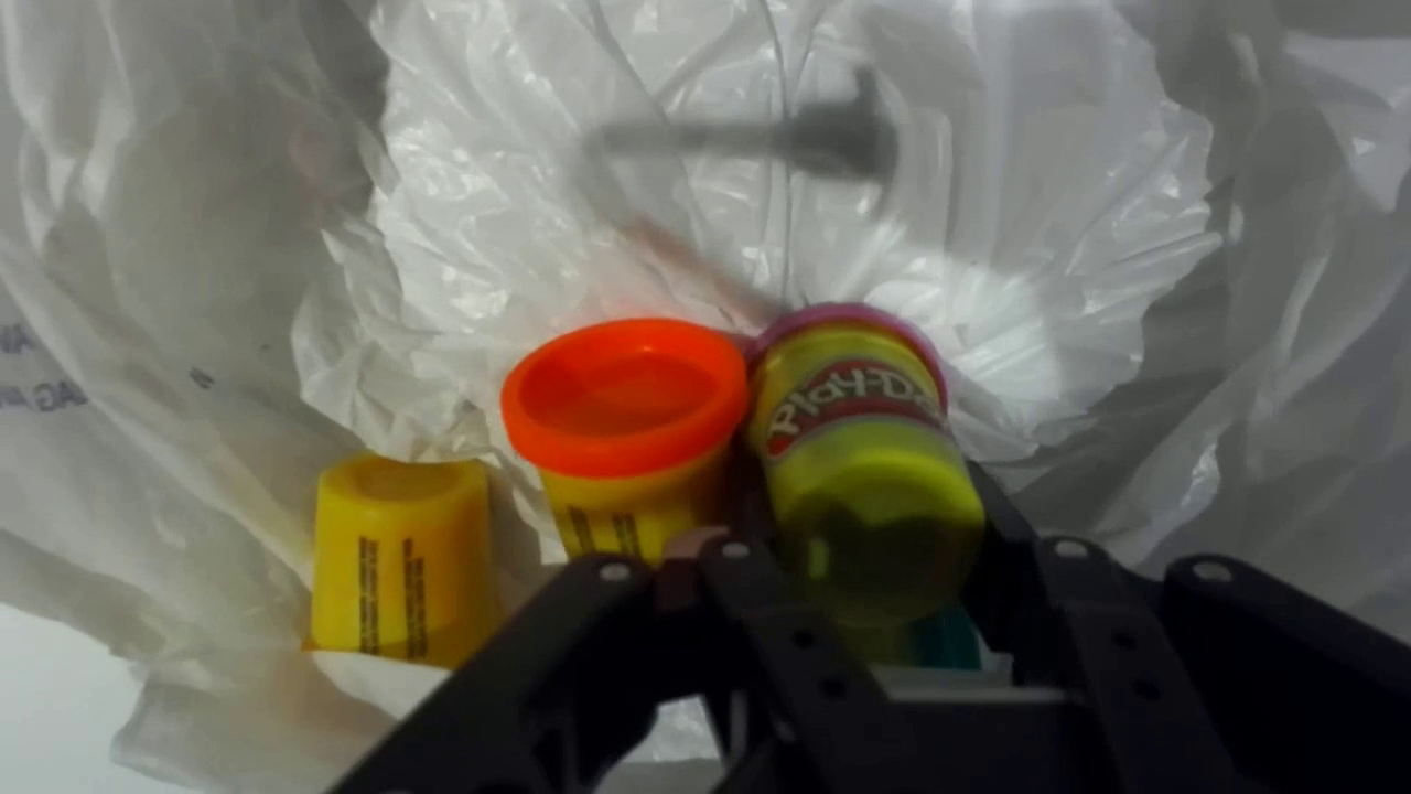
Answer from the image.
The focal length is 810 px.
Prompt: Does the orange lid near column 626, row 419 have a width larger than 0.02 m? Answer yes or no.
Response: yes

Prompt: What is the direct line distance between the orange lid near column 626, row 419 and the yellow tub near column 401, row 556? Measure in m. Number only.
Response: 0.062

